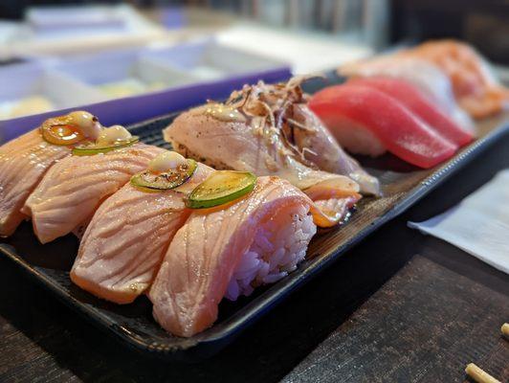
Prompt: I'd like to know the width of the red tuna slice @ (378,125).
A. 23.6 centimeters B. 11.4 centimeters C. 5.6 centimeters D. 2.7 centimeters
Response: D.

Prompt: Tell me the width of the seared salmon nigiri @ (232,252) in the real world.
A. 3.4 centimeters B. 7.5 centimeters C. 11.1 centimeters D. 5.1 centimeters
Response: A.

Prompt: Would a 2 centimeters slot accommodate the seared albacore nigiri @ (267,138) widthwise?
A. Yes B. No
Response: B.

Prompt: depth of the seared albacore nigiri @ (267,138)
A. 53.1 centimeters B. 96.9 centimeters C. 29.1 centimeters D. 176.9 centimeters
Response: C.

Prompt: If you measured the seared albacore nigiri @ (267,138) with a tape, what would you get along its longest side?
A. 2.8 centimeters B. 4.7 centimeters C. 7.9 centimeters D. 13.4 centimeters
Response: C.

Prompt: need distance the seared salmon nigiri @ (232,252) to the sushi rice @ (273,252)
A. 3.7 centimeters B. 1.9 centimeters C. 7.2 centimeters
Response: B.

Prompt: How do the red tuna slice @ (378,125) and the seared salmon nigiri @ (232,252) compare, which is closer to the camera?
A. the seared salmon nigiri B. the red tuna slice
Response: A.

